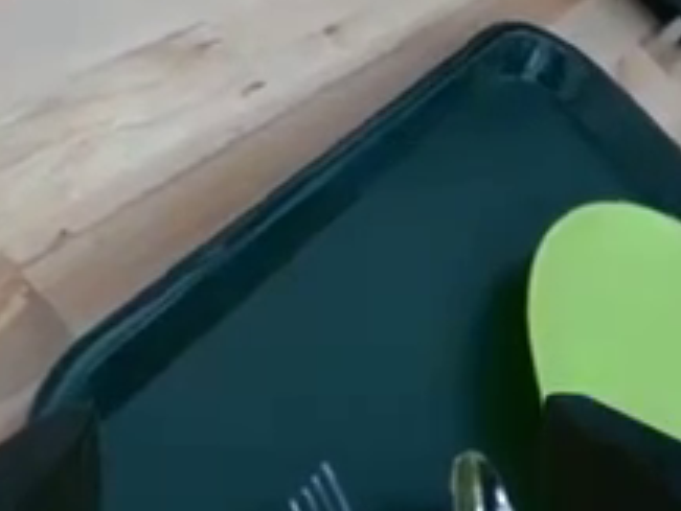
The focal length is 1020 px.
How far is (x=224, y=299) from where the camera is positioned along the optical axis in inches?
13.64

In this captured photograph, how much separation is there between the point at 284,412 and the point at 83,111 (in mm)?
132

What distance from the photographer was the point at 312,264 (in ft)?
1.284

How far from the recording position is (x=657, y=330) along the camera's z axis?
19.66 inches

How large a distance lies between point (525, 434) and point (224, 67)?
0.638ft

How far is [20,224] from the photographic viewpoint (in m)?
0.323

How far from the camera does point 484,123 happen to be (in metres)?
0.522

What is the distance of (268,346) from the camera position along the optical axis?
0.355 meters

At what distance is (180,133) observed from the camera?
39.2cm

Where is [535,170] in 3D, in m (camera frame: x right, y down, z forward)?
(0.095, -0.042, 0.525)

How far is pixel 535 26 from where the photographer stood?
568 mm

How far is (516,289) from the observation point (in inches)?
18.10

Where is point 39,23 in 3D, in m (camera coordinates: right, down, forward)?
(-0.116, -0.089, 0.379)

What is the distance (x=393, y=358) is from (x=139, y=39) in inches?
6.46

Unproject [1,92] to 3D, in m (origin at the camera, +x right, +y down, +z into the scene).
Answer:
(-0.120, -0.058, 0.349)

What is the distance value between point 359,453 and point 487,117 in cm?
23.3

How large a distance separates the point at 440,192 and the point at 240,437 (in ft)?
0.599
